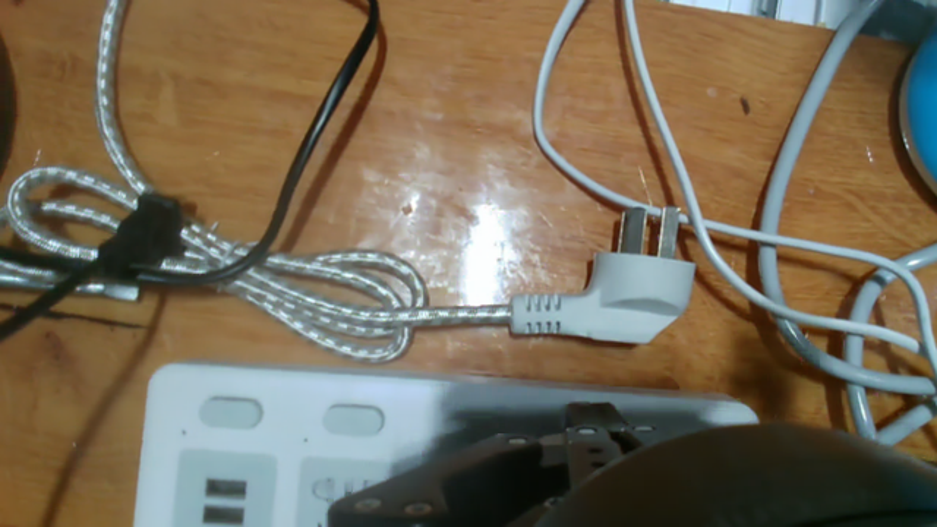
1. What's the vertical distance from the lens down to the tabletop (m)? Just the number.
0.265
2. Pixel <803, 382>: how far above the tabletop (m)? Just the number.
0.000
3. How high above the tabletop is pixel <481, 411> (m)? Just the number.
0.029
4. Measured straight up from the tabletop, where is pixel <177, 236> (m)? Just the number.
0.019
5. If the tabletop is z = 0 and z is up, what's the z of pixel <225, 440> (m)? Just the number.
0.031
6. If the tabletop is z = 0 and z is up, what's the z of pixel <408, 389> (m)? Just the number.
0.028
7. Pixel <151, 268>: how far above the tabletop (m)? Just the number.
0.027
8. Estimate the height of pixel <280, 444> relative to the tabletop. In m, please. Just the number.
0.031
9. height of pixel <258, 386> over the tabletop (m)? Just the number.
0.030
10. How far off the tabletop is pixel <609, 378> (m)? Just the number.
0.000
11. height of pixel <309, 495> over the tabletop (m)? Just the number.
0.031
